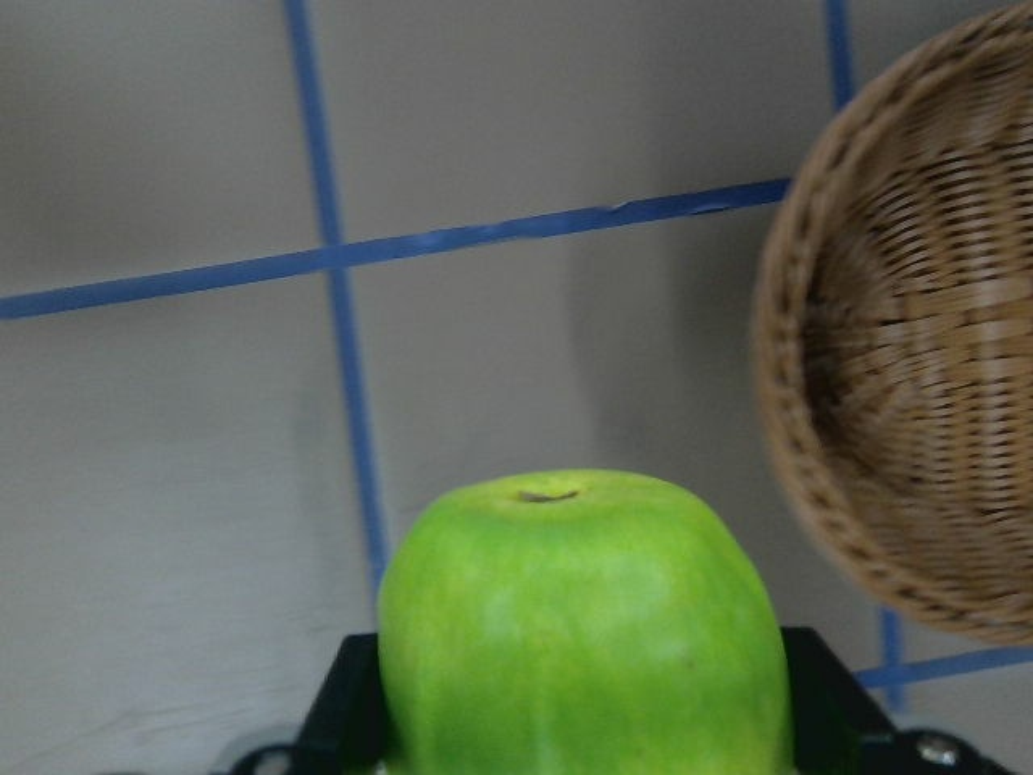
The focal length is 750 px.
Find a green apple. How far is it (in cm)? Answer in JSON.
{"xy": [578, 625], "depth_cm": 12.8}
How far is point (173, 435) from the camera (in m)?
0.34
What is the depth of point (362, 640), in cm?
14.6
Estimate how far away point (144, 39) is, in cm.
32.2
